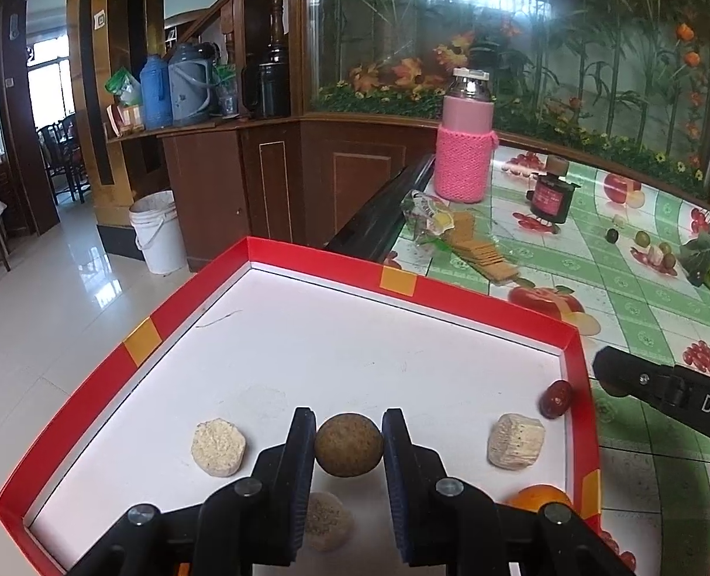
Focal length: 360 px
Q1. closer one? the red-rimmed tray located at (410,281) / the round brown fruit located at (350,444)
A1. round brown fruit

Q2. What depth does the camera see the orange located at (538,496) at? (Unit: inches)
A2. 5

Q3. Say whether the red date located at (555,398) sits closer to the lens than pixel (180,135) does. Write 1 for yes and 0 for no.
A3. 1

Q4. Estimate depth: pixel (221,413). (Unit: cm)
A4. 18

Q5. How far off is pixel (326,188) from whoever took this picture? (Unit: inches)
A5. 57

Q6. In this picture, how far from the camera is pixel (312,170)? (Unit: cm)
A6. 141

